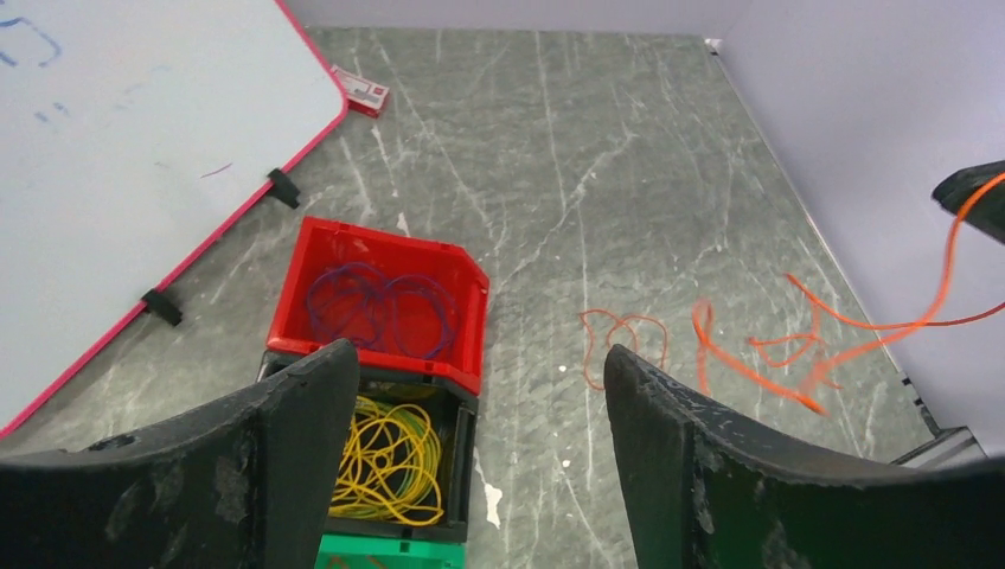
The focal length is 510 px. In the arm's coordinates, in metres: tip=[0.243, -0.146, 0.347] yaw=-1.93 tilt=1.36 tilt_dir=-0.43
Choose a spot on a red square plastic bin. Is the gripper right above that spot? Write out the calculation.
Red square plastic bin: pixel (337, 245)
Where the gripper would land: (372, 470)
Offset right in the picture ≈ -0.057 m
Offset up in the picture ≈ 0.181 m
Picture right, in the arm's axes = (cos(yaw), sin(yaw)) = (cos(-1.93), sin(-1.93)) = (-0.352, -0.936)
Picture up, in the arm's axes = (-sin(yaw), cos(yaw)) = (0.936, -0.352)
Move = offset right · picture right + offset up · picture up = -0.057 · (-0.352, -0.936) + 0.181 · (0.936, -0.352) = (0.189, -0.010) m
Goal = tip + move = (0.243, -0.146) + (0.189, -0.010) = (0.432, -0.156) m
Length of the move = √(0.189² + (-0.010)²) = 0.189 m
Lined up (within 0.02 m)? 0.189 ≥ 0.02, so no
